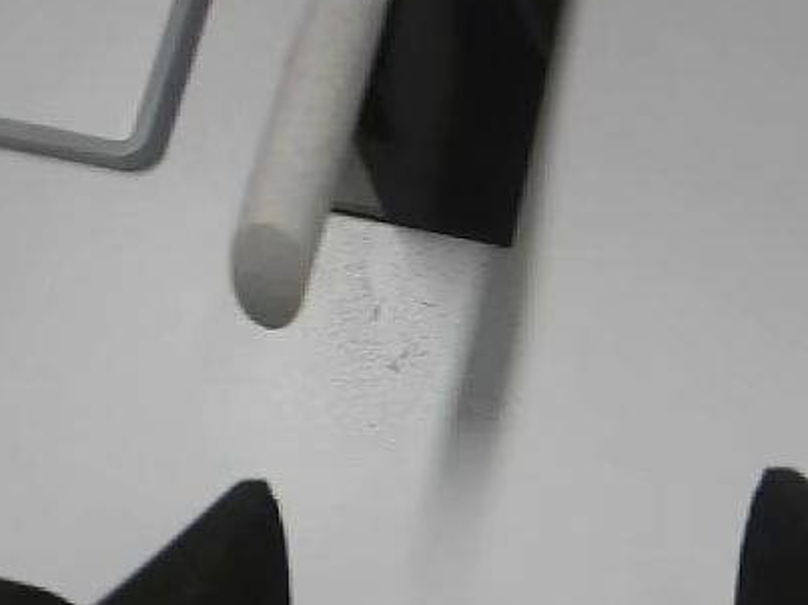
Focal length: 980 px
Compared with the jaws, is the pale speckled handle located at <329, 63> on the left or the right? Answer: Left.
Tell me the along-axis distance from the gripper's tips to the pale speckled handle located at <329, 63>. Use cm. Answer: 14.2 cm.
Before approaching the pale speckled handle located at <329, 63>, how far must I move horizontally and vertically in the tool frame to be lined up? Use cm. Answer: 4.2 cm to the left / 3.9 cm up.
